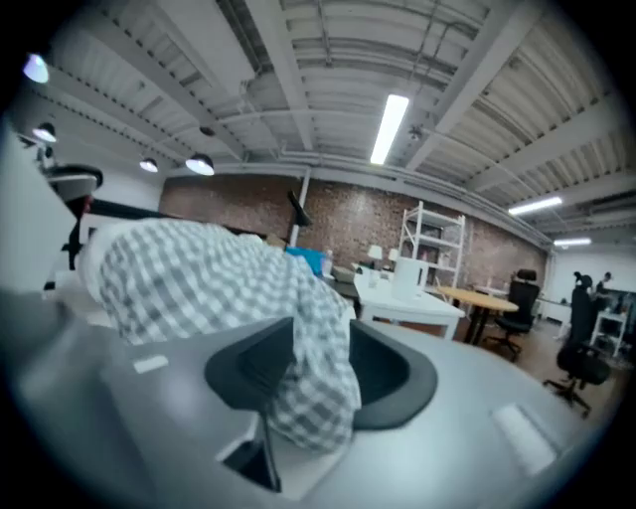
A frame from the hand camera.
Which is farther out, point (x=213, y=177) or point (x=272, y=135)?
Point (x=213, y=177)
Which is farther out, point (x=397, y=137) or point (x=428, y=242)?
Point (x=428, y=242)
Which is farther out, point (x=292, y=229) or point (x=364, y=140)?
Point (x=292, y=229)
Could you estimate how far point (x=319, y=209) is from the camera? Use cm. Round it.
About 304 centimeters
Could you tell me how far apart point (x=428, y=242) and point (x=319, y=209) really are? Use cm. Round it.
About 222 centimeters
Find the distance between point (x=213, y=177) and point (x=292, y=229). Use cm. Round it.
About 292 centimeters
